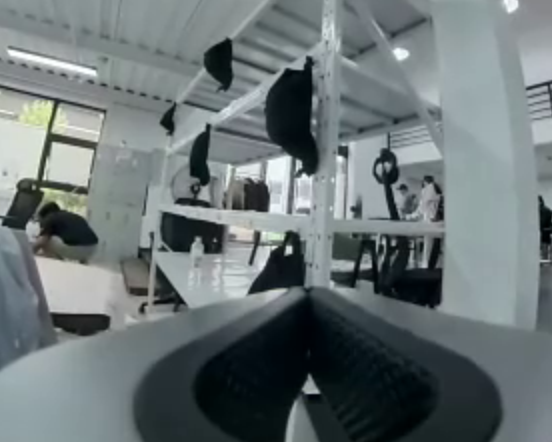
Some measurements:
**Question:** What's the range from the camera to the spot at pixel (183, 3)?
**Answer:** around 242 centimetres

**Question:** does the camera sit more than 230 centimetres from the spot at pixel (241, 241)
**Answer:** yes

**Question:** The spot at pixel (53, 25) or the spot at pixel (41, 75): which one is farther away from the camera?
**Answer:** the spot at pixel (41, 75)

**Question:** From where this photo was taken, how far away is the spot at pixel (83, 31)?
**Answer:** around 294 centimetres

